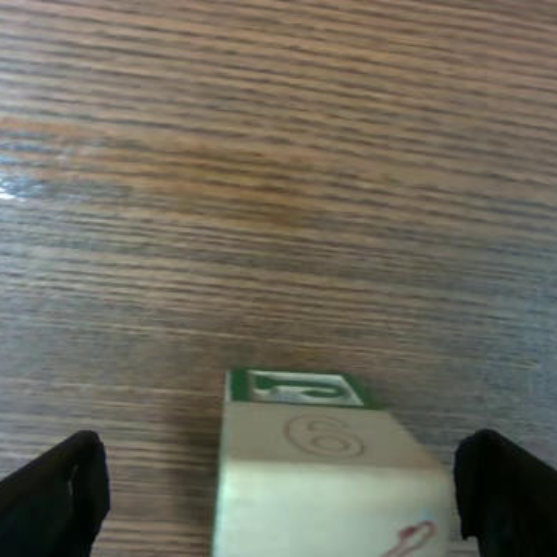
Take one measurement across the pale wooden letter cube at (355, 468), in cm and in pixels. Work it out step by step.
True size ≈ 3.1 cm
Endpoints: (219, 461), (450, 474)
Size in the image = √((450 - 219)² + (474 - 461)²) = 231 px
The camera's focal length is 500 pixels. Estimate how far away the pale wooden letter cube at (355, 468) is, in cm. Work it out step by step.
Depth = focal length × true size / size in the image = 500 × 3.1 / 231 = 6.7 cm
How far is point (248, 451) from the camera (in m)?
0.067
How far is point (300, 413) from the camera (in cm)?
8.5
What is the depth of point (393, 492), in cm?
6.5
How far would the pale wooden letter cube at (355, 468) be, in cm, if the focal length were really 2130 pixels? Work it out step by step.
Depth = focal length × true size / size in the image = 2130 × 3.1 / 231 = 28.6 cm
